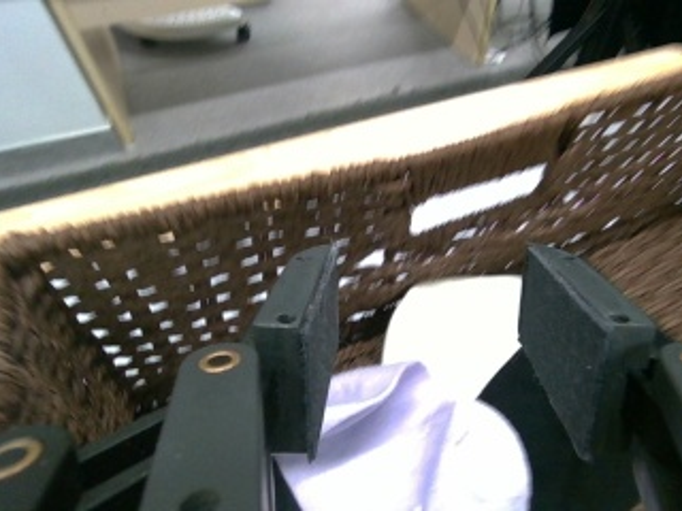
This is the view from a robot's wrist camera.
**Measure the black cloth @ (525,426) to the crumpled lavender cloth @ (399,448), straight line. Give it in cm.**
5.8 cm

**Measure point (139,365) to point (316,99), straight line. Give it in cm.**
139.7 cm

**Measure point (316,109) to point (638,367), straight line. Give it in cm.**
148.3 cm

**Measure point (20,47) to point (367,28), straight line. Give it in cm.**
113.2 cm

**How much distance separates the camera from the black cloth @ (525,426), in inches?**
7.9 in

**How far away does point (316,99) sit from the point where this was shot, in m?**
1.499 m

